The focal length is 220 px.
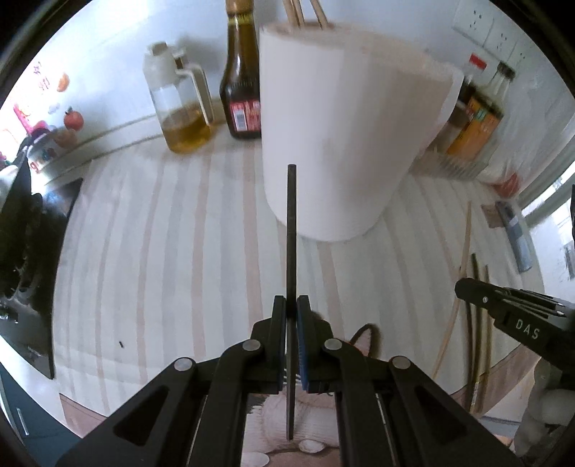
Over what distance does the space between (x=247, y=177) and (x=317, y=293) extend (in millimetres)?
178

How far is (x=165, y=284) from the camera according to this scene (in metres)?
0.228

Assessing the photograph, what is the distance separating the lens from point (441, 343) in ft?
0.688

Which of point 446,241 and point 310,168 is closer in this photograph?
point 310,168

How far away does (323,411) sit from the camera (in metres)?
0.180

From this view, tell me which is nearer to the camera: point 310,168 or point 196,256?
point 310,168

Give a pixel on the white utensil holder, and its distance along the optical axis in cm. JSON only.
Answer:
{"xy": [344, 143], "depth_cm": 13.4}

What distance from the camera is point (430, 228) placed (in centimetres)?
27.3

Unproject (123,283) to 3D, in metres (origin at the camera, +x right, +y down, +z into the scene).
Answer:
(-0.216, 0.053, 0.223)

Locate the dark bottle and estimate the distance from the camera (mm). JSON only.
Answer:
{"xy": [241, 86], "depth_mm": 227}

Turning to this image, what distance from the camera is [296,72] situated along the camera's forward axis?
97 millimetres

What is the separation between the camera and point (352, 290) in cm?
23.5

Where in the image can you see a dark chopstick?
[290,252]

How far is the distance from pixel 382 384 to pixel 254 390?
0.045 metres

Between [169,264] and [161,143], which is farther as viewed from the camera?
[161,143]

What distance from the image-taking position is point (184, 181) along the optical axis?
0.285 m

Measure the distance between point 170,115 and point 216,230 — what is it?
186mm

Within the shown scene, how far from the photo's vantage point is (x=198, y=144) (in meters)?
0.306

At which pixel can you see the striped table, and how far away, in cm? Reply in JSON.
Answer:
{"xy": [161, 252], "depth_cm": 24.3}

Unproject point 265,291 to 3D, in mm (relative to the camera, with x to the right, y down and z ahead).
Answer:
(-26, 52, 232)

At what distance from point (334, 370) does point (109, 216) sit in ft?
1.207
